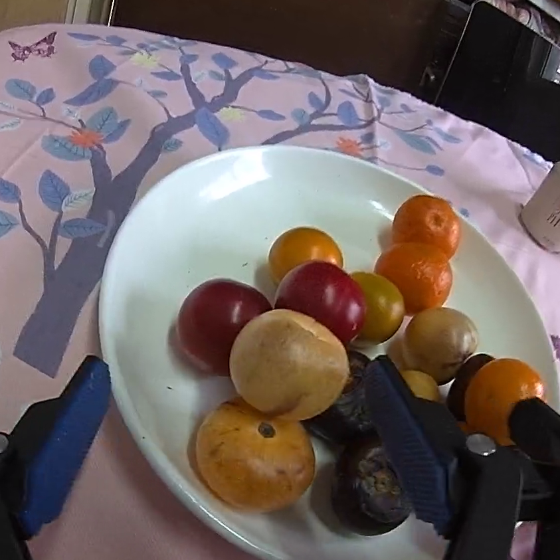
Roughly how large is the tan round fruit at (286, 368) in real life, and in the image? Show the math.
True size: about 3.5 cm
Opposite edges: (260, 413), (315, 320)
Size in pixels = sqrt((315 - 260)^2 + (413 - 320)^2) = 108 px
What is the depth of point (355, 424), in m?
0.147
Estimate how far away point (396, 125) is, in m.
0.411
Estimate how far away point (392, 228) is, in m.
0.250
